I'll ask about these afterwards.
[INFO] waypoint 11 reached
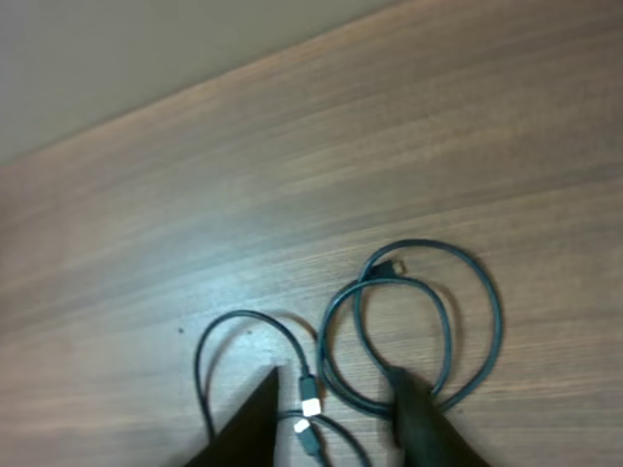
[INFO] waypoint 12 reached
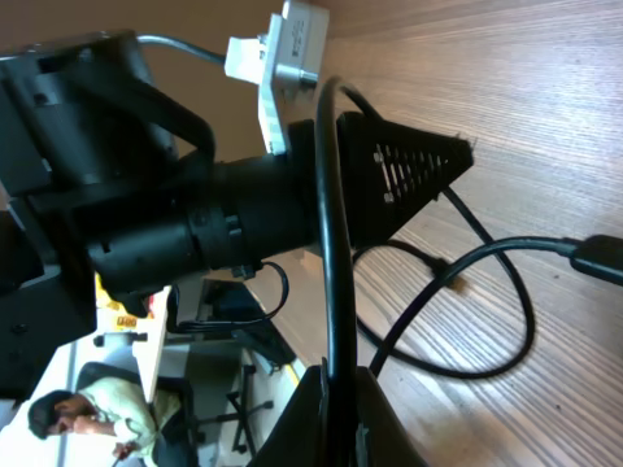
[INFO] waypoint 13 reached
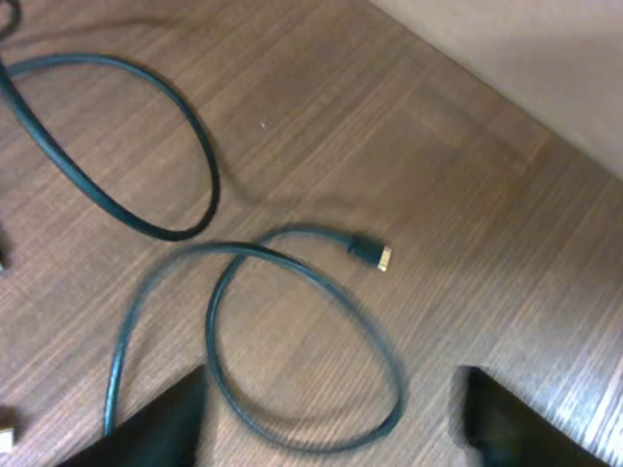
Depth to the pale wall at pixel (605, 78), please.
26.0 cm

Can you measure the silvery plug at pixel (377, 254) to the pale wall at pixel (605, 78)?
18.9 cm

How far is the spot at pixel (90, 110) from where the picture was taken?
29.8 cm

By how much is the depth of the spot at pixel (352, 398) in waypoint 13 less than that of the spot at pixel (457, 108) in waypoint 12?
20.8 cm

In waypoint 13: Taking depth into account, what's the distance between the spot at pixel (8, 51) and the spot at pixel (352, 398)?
33.2 cm

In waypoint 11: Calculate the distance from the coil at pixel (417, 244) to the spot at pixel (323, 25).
26.5 cm

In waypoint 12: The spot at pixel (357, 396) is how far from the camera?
7.6 cm

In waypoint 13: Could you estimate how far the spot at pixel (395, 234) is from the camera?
28.2 cm

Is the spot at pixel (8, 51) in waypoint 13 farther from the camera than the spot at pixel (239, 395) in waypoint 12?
no

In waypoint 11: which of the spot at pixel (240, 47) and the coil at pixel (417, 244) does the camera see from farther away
the spot at pixel (240, 47)

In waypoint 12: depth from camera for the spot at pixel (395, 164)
21.1 cm

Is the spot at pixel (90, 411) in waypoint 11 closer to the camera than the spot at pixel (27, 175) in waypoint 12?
no

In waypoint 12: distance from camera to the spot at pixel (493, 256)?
40.2 cm

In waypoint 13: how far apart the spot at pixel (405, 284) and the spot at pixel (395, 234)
3.5 cm

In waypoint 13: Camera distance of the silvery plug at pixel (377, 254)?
27.2 cm

